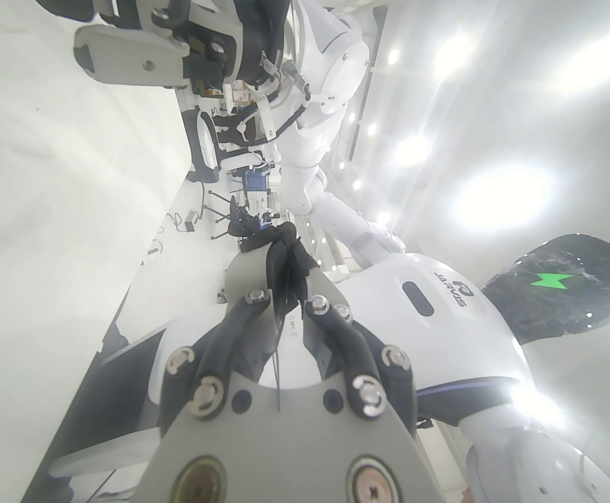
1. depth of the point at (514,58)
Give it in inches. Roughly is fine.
Around 115 inches
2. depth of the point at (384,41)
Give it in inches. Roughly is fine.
Around 185 inches
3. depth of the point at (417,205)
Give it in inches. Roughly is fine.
Around 175 inches
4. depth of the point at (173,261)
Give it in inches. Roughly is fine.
Around 81 inches
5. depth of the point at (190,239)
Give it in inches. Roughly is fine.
Around 97 inches
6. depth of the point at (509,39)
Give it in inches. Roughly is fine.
Around 116 inches
